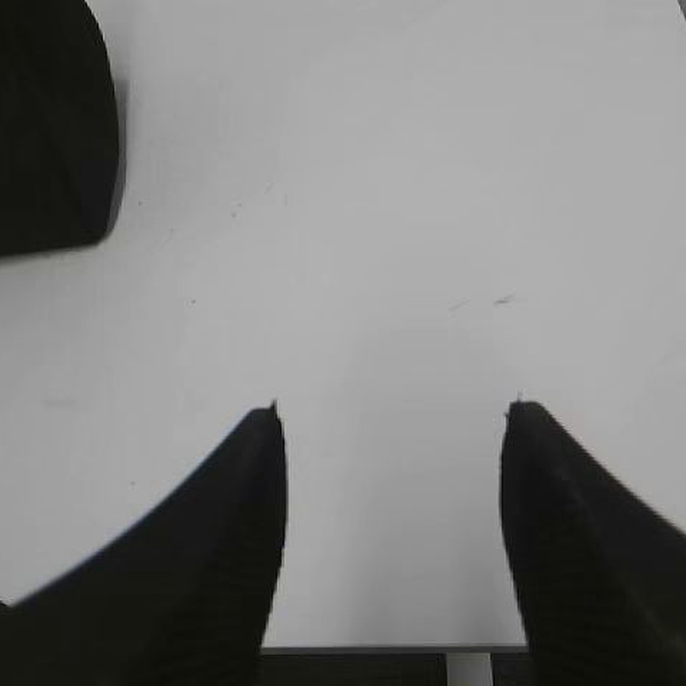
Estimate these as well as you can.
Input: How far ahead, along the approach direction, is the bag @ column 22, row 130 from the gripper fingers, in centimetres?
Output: 25.7
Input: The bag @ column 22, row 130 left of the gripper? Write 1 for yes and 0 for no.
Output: 1
